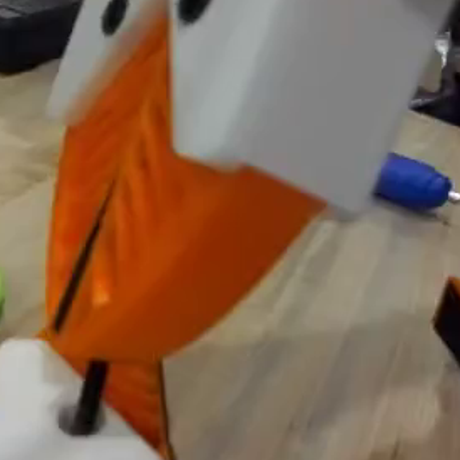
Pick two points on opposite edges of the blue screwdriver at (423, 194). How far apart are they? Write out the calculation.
Real span ≈ 4.4 cm
Edge pixels: (418, 210), (432, 167)
Span in pixels = √((432 − 418)² + (210 − 167)²) = 45 px
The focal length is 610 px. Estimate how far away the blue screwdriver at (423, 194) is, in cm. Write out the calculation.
Distance from the camera = focal length × real span ÷ span in pixels = 610 × 4.4 ÷ 45 = 59.6 cm
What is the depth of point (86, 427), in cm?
12.0
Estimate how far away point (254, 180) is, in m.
0.111
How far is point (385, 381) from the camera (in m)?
0.417
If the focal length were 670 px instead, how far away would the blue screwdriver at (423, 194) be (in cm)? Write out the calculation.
Distance from the camera = focal length × real span ÷ span in pixels = 670 × 4.4 ÷ 45 = 65.5 cm
